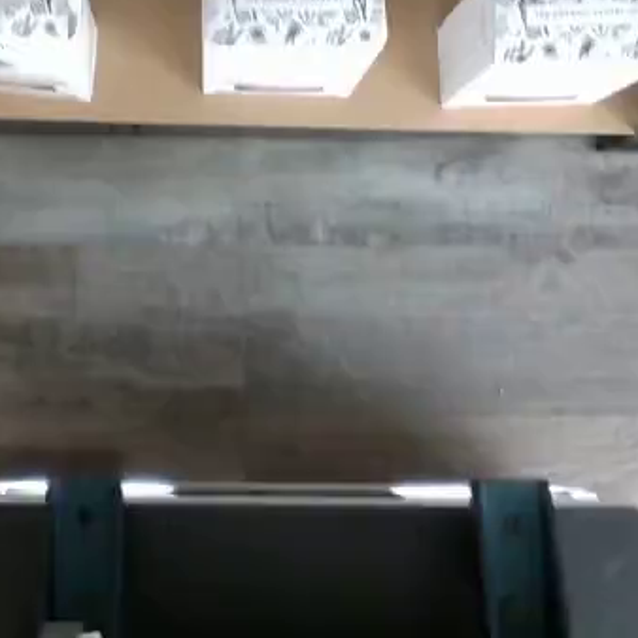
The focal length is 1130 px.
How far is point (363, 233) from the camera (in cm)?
100.3
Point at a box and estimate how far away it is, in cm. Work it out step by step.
Position in the image: (295, 19)
Endpoints: (202, 23), (386, 23)
Apparent size = 386 − 202 = 184 px
Physical size ≈ 12.2 cm
Distance from the camera = focal length × physical size / apparent size = 1130 × 12.2 / 184 = 74.9 cm
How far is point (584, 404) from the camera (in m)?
0.984
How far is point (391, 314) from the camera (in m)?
0.995
